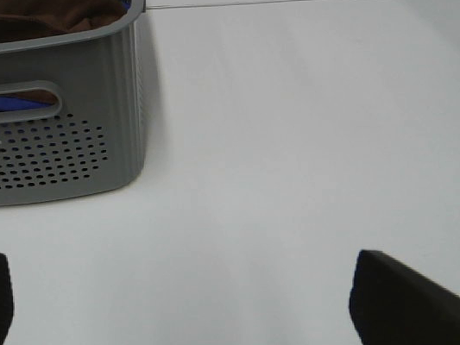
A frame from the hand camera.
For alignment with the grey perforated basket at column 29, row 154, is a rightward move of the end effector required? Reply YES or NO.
NO
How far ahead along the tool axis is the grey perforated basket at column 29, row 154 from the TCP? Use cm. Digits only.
25.3
